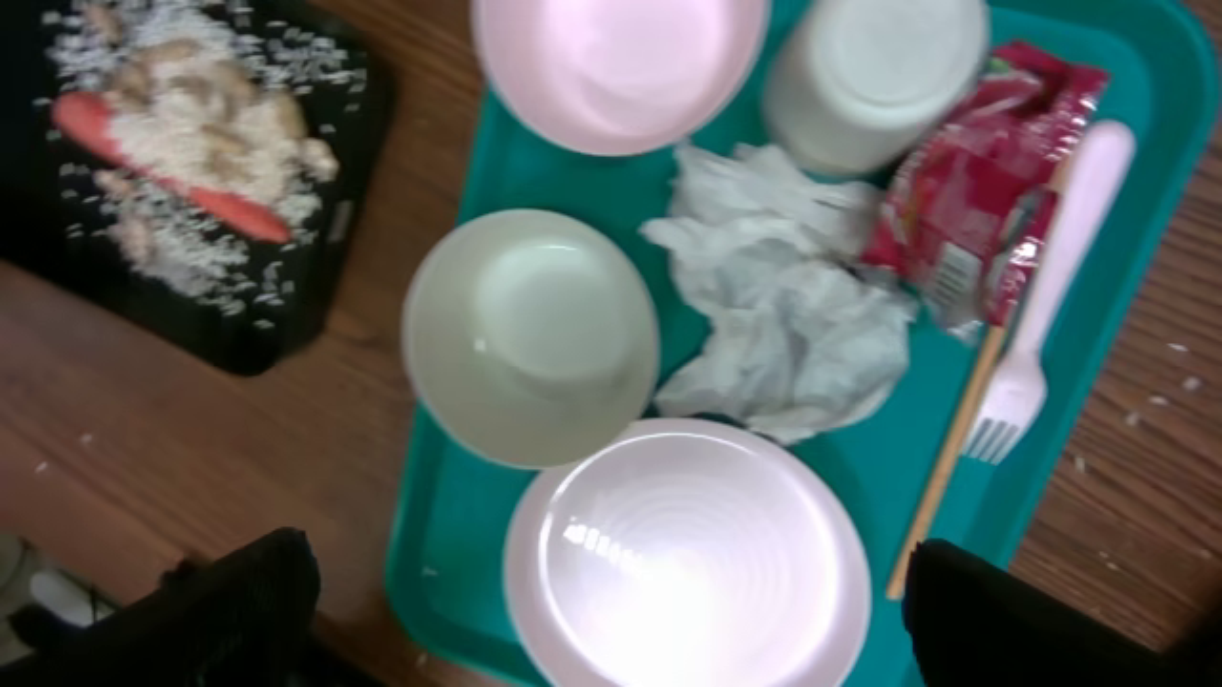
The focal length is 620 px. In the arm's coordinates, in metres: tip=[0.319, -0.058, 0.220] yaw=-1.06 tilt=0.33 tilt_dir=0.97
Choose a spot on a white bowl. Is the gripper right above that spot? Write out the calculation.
White bowl: pixel (527, 308)
Going straight down, the gripper lands at: (678, 342)
Error right in the image ≈ -0.077 m
Error up in the image ≈ 0.017 m
Image right, in the arm's axes = (cos(yaw), sin(yaw)) = (cos(-1.06), sin(-1.06)) = (0.489, -0.872)
Image up, in the arm's axes = (-sin(yaw), cos(yaw)) = (0.872, 0.489)
Move = error right × image right + error up × image up = -0.077 × (0.489, -0.872) + 0.017 × (0.872, 0.489) = (-0.023, 0.075) m
New position = tip + move = (0.319, -0.058) + (-0.023, 0.075) = (0.296, 0.017) m
Length of the move = √((-0.023)² + 0.075²) = 0.078 m
Lined up (within 0.02 m)? 0.078 ≥ 0.02, so no
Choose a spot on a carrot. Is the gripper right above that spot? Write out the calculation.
Carrot: pixel (83, 111)
Going straight down, the gripper lands at: (678, 342)
Error right in the image ≈ -0.311 m
Error up in the image ≈ 0.117 m
Image right, in the arm's axes = (cos(yaw), sin(yaw)) = (cos(-1.06), sin(-1.06)) = (0.489, -0.872)
Image up, in the arm's axes = (-sin(yaw), cos(yaw)) = (0.872, 0.489)
Move = error right × image right + error up × image up = -0.311 × (0.489, -0.872) + 0.117 × (0.872, 0.489) = (-0.050, 0.328) m
New position = tip + move = (0.319, -0.058) + (-0.050, 0.328) = (0.269, 0.270) m
Length of the move = √((-0.050)² + 0.328²) = 0.332 m
Lined up (within 0.02 m)? 0.332 ≥ 0.02, so no
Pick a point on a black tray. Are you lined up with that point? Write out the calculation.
Black tray: pixel (83, 264)
Going straight down, the gripper lands at: (678, 342)
Error right in the image ≈ -0.355 m
Error up in the image ≈ 0.036 m
Image right, in the arm's axes = (cos(yaw), sin(yaw)) = (cos(-1.06), sin(-1.06)) = (0.489, -0.872)
Image up, in the arm's axes = (-sin(yaw), cos(yaw)) = (0.872, 0.489)
Move = error right × image right + error up × image up = -0.355 × (0.489, -0.872) + 0.036 × (0.872, 0.489) = (-0.142, 0.327) m
New position = tip + move = (0.319, -0.058) + (-0.142, 0.327) = (0.177, 0.269) m
Length of the move = √((-0.142)² + 0.327²) = 0.357 m
Lined up (within 0.02 m)? 0.357 ≥ 0.02, so no
